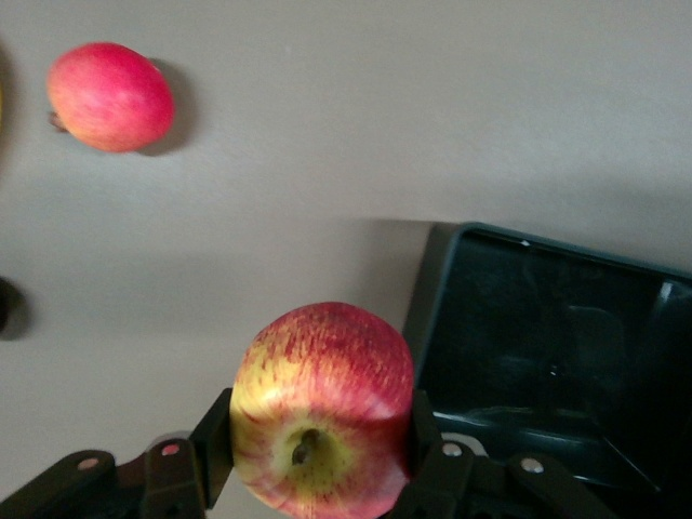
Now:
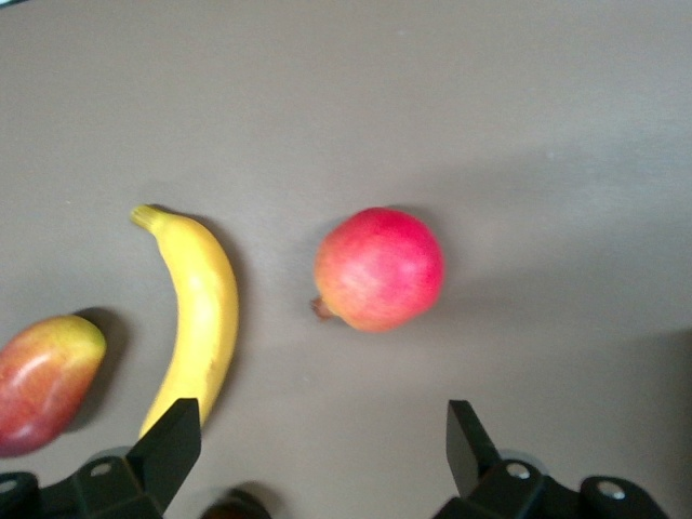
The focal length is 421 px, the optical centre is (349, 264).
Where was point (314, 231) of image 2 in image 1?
hidden
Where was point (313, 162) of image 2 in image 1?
out of view
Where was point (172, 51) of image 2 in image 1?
out of view
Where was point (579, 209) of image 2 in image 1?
[303, 101]
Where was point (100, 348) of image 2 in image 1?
out of view
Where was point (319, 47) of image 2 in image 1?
out of view
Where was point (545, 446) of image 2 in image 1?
[245, 289]
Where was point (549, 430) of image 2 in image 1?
[250, 277]
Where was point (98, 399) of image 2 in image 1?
out of view
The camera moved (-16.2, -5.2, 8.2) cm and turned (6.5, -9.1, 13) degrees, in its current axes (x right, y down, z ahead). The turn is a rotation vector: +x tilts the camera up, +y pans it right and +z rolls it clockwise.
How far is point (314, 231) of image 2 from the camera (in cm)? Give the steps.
Match in image 1: hidden, so can't triangulate
Depth by eye ≈ 30.1 cm
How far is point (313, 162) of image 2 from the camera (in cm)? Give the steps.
Match in image 1: out of view, so can't triangulate
Depth by eye ≈ 29.6 cm
